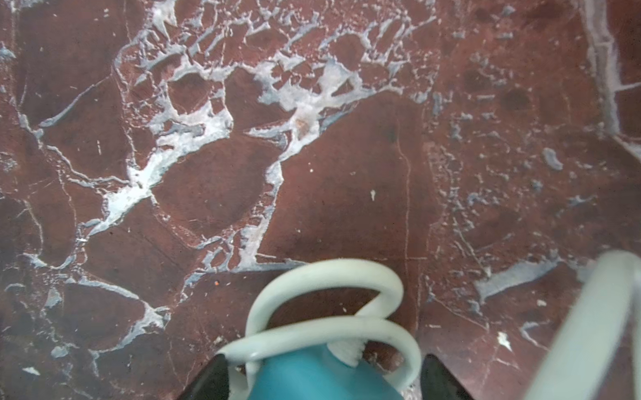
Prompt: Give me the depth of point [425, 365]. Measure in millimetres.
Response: 90

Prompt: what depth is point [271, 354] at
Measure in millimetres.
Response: 95

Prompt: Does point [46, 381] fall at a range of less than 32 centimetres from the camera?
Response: yes

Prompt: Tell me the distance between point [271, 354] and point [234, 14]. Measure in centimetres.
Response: 15.4

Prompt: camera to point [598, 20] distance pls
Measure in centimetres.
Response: 11.5

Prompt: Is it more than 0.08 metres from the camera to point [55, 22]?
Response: yes

